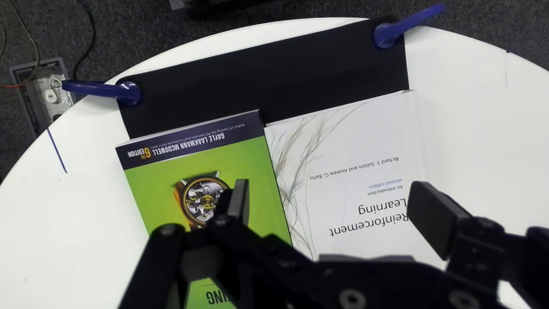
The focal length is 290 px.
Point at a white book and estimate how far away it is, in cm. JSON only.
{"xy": [343, 169], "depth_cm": 35.8}
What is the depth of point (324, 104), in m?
0.379
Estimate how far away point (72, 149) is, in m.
0.403
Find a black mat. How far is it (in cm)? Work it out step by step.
Position in the image: (266, 81)
Edges: (122, 117), (404, 50)
Apparent size = sqrt((404 - 122)^2 + (117 - 50)^2) = 290 px
Real size ≈ 37.2 cm
Distance = focal length * real size / apparent size = 290 * 37.2 / 290 = 37.2 cm
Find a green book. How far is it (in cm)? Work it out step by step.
Position in the image: (201, 165)
Edges: (139, 208), (274, 176)
Apparent size = sqrt((274 - 139)^2 + (208 - 176)^2) = 139 px
Real size ≈ 17.2 cm
Distance = focal length * real size / apparent size = 290 * 17.2 / 139 = 35.9 cm
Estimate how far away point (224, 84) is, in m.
0.378
